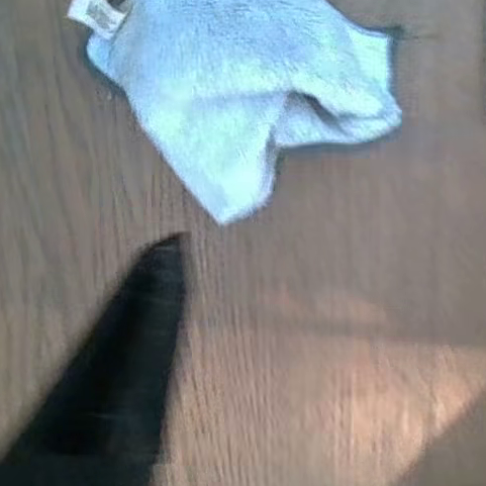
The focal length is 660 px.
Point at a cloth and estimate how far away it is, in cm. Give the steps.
Position in the image: (251, 74)
Edges: (137, 117), (329, 4)
Size in pixels = √((329 - 137)² + (117 - 4)²) = 223 px
Physical size ≈ 11.8 cm
Distance = focal length · physical size / size in pixels = 660 · 11.8 / 223 = 34.9 cm
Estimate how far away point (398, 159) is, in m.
0.419
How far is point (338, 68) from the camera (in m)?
0.342
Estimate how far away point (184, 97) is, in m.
0.348
